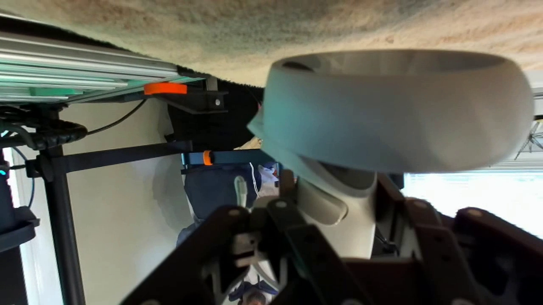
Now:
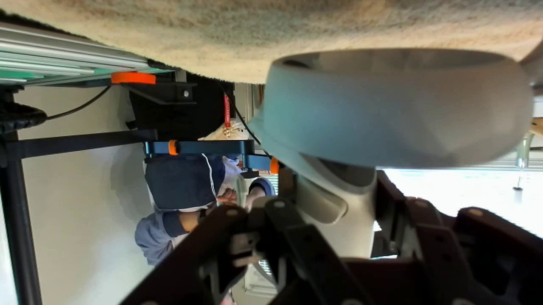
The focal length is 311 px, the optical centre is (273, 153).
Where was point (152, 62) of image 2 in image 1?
[181, 70]
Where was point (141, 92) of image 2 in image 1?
[175, 103]
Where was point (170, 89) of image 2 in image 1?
[202, 98]
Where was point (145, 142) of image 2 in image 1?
[181, 153]
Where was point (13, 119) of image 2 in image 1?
[56, 134]
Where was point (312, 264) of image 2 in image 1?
on the gripper
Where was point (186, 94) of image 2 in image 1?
[217, 102]
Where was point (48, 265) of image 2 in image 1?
[96, 274]
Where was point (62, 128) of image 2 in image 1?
[106, 143]
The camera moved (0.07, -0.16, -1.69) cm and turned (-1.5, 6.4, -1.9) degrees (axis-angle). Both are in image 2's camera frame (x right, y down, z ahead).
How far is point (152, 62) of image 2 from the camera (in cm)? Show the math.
In image 1: (181, 70)
Lens distortion: small
Without the rotation = (181, 70) rotated by (1.5, -6.4, 1.9) degrees = (144, 54)
Parallax in x = 144 - 152 = -8 px, too small to triangulate
Estimated depth ≈ 27.0 cm
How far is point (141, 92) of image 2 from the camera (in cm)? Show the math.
In image 1: (175, 103)
Lens distortion: small
Without the rotation = (175, 103) rotated by (1.5, -6.4, 1.9) degrees = (137, 88)
Parallax in x = 137 - 141 = -4 px, too small to triangulate
Estimated depth ≈ 32.9 cm
